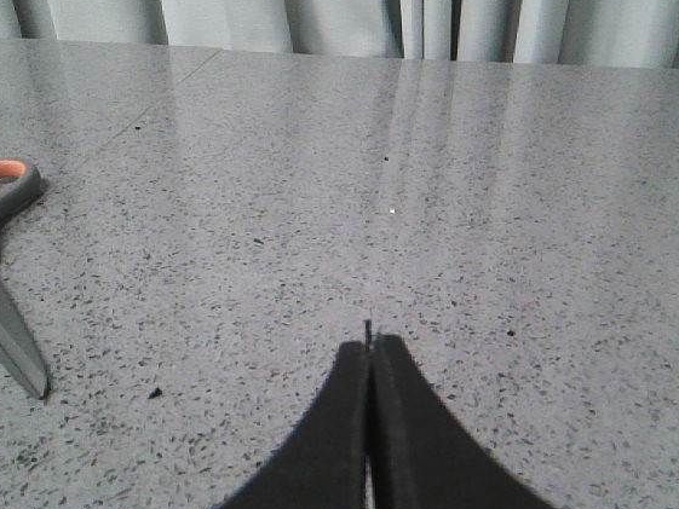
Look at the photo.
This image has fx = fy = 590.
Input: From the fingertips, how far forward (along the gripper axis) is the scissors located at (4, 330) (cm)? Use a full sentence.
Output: To be level with the scissors located at (4, 330), the gripper must still advance 9.5cm.
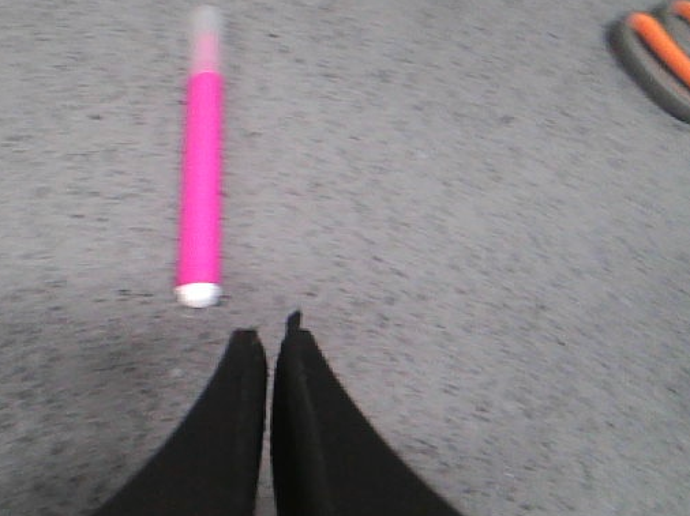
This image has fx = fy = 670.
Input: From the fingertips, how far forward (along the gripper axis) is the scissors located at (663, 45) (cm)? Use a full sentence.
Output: To be level with the scissors located at (663, 45), the gripper must still advance 27.1cm.
